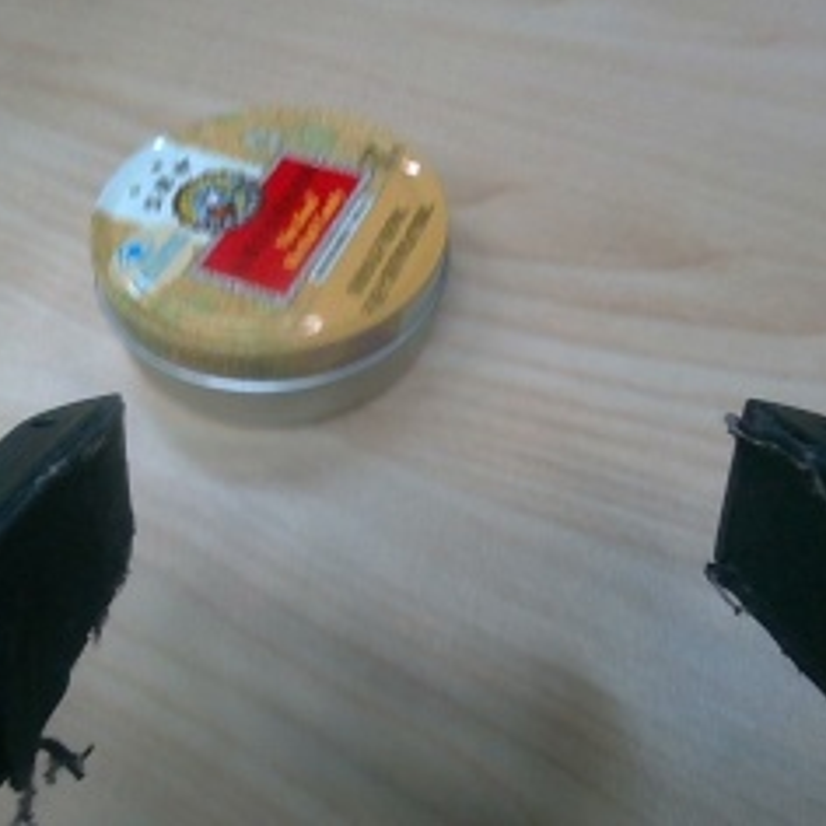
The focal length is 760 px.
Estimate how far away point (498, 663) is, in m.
0.121
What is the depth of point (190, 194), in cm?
15.3
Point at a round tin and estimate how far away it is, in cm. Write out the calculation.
Pixel: (271, 218)
Edges: (96, 264), (446, 264)
Apparent size = 446 - 96 = 350 px
True size ≈ 6.6 cm
Distance from the camera = focal length · true size / apparent size = 760 · 6.6 / 350 = 14.3 cm
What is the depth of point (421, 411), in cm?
15.0
